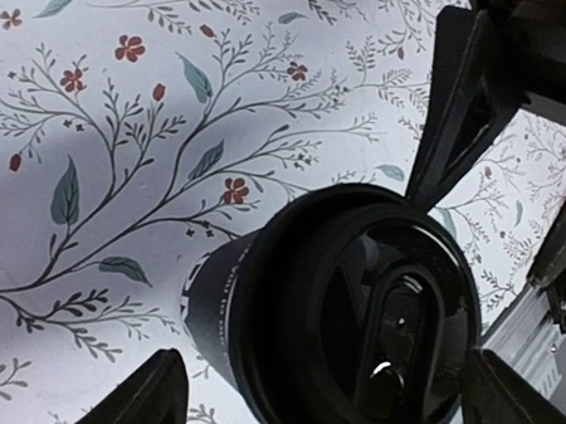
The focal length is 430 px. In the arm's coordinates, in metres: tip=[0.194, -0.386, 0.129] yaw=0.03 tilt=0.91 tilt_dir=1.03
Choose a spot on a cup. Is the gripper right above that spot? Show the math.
Cup: pixel (336, 315)
Where the gripper would land: (325, 374)
Offset right in the picture ≈ 0.003 m
Offset up in the picture ≈ 0.014 m
Picture right, in the arm's axes = (cos(yaw), sin(yaw)) = (cos(0.03), sin(0.03)) = (1.000, 0.030)
Picture up, in the arm's axes = (-sin(yaw), cos(yaw)) = (-0.030, 1.000)
Move = offset right * picture right + offset up * picture up = 0.003 * (1.000, 0.030) + 0.014 * (-0.030, 1.000) = (0.003, 0.014) m
Goal = tip + move = (0.194, -0.386) + (0.003, 0.014) = (0.197, -0.372) m
Distance to move = sqrt(0.003^2 + 0.014^2) = 0.014 m
Lined up (within 0.02 m)? 0.014 < 0.02, so yes
